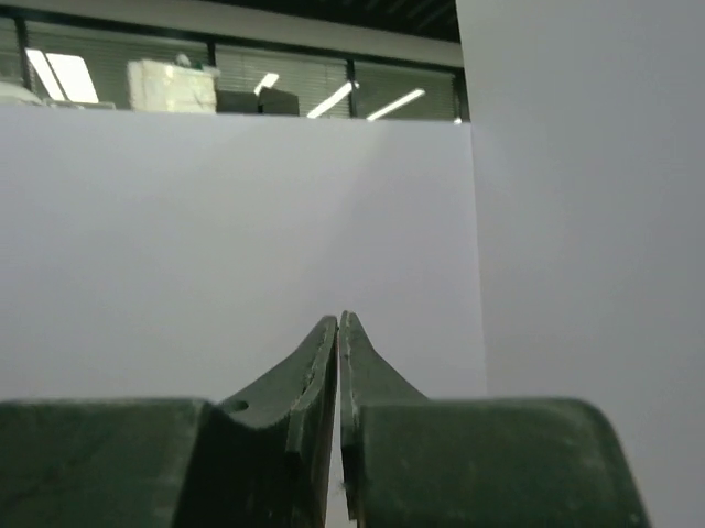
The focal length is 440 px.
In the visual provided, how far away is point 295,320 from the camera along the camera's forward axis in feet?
2.66

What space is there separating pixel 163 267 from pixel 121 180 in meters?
0.15

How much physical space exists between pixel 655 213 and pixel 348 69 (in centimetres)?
405.7

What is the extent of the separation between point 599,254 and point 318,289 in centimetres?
48.3

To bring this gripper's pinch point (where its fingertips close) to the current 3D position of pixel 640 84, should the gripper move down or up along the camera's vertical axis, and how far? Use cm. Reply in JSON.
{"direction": "up", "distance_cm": 26.9}

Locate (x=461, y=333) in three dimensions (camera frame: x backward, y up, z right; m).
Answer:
(-0.961, -0.147, 0.235)

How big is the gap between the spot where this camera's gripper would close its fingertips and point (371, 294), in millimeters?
720

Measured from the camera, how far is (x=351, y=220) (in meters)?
0.84

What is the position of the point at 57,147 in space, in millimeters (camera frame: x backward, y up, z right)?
(-662, 184, -457)

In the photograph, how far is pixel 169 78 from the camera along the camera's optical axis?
5.235 feet

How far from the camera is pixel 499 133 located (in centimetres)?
85.6

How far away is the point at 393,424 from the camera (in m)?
0.03

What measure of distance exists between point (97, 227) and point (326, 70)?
3.86 meters

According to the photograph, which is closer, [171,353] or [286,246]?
[171,353]

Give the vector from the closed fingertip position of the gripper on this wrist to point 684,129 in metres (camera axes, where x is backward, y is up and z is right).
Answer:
(-0.399, 0.195, 0.426)

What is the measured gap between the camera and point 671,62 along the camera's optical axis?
548mm

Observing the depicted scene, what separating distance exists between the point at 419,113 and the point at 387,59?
61.6 centimetres

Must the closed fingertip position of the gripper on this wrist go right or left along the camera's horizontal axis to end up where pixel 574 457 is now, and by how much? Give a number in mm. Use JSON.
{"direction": "right", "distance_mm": 21}

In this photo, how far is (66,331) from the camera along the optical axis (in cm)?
67.7

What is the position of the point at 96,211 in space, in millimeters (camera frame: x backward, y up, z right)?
(-686, 88, -410)

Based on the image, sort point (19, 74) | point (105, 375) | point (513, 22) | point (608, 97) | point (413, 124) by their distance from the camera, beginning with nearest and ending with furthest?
point (608, 97), point (105, 375), point (513, 22), point (413, 124), point (19, 74)

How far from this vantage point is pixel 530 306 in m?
0.84

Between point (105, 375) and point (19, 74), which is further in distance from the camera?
point (19, 74)

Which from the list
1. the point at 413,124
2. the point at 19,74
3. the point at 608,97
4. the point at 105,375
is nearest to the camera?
the point at 608,97

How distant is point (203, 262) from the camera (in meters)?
0.75

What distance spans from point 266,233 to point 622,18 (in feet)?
2.07

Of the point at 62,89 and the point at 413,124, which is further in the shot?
the point at 62,89
